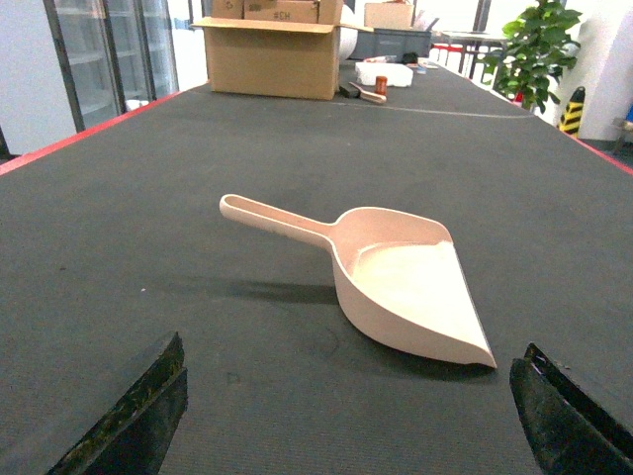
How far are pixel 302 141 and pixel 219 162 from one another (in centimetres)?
24.8

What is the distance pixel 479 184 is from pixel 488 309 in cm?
41.4

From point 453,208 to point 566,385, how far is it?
63.2 centimetres

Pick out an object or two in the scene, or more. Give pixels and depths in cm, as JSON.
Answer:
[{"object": "tray", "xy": [406, 288], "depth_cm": 45.1}]

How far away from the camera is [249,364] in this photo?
0.355 metres

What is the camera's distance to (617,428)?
7.0 centimetres

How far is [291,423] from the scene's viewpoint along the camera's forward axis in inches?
12.03

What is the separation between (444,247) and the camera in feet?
1.771

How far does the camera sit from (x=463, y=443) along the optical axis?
0.294 meters

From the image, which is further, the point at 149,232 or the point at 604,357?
the point at 149,232

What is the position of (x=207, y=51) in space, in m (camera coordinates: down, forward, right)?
(-0.599, 1.260, -0.373)

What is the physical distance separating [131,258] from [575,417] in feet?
1.675

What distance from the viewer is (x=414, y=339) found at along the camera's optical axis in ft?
1.195

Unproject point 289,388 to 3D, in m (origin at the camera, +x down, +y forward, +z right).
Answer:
(0.125, 0.334, -0.030)

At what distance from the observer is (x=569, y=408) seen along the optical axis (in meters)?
0.081

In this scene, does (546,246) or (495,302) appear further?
(546,246)

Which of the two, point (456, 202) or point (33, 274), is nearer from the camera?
point (33, 274)

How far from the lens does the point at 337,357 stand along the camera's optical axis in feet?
1.195
